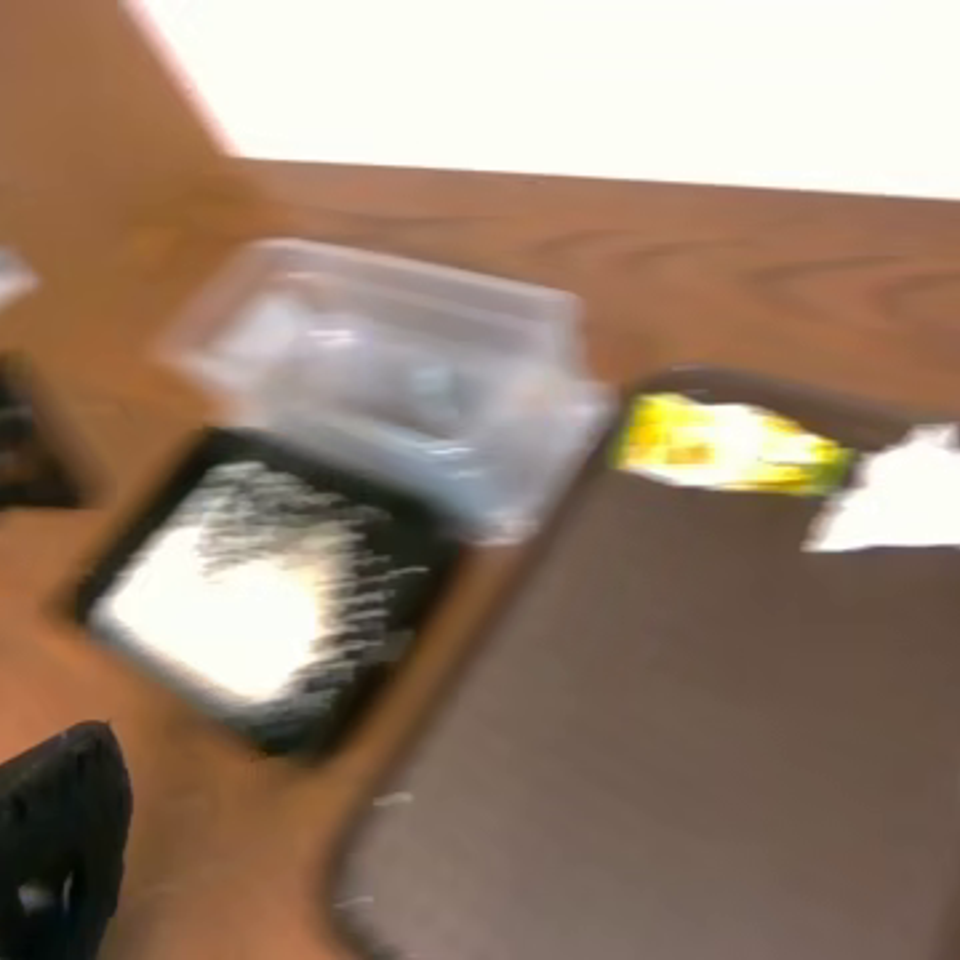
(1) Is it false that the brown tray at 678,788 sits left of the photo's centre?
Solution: yes
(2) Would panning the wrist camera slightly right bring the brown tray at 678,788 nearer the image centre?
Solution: yes
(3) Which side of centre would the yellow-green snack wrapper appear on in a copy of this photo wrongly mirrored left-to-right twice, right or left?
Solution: right
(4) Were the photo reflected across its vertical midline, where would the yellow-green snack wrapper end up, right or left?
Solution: left
